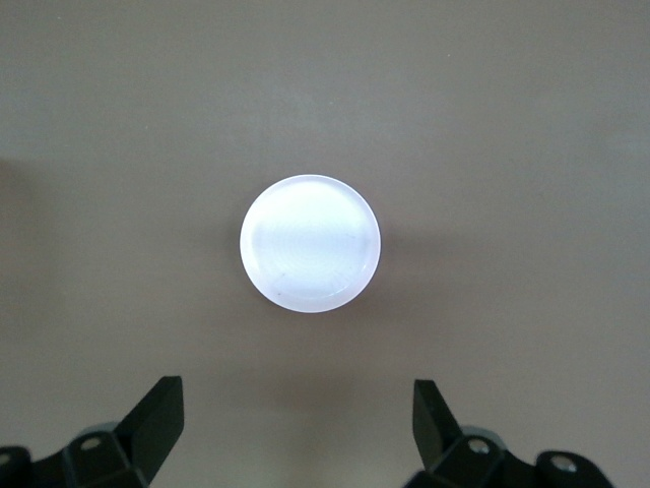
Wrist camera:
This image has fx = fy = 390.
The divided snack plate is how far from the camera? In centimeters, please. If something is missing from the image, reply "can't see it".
can't see it
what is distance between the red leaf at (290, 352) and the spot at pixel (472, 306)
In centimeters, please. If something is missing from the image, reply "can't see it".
can't see it
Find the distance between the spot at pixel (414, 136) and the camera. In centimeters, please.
51.4
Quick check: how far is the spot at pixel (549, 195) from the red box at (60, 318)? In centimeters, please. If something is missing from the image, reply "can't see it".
can't see it
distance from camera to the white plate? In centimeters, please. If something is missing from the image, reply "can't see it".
53.5
